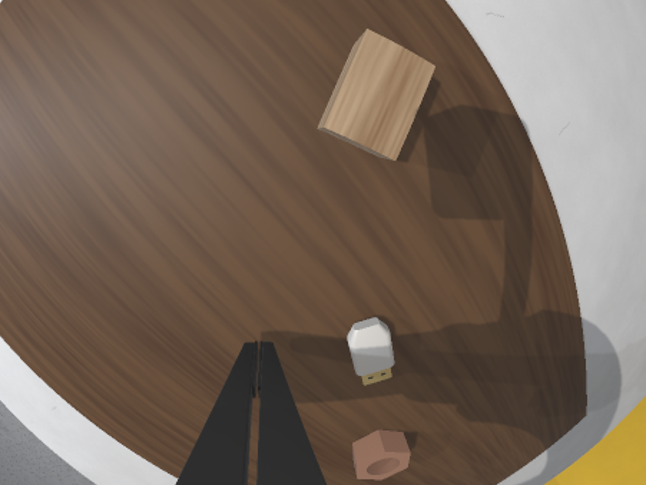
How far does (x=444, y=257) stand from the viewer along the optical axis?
0.129m

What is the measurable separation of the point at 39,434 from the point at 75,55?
279mm

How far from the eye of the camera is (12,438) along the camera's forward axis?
99.0cm

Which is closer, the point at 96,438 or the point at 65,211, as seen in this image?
the point at 65,211

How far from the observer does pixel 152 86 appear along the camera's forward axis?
0.303 feet

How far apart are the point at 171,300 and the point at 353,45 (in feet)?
0.404

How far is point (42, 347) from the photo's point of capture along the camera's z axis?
0.121 m

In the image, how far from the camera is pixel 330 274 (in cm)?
12.5

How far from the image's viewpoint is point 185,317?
12.4 cm

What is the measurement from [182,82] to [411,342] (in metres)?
0.147

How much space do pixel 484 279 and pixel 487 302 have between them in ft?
0.046

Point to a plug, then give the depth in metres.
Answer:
(371,350), 0.129 metres

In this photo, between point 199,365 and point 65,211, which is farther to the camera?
point 199,365

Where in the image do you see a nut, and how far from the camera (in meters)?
[378, 449], 0.150 meters

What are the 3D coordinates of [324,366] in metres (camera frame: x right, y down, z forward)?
(0.001, 0.058, 0.141)

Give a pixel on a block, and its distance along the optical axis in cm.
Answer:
(377,95), 8.7 cm

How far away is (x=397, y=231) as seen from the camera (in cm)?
12.2

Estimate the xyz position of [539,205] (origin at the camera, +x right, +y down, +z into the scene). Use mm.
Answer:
(105, -17, 128)

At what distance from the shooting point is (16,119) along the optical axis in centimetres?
8.4

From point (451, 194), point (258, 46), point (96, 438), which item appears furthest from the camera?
point (96, 438)
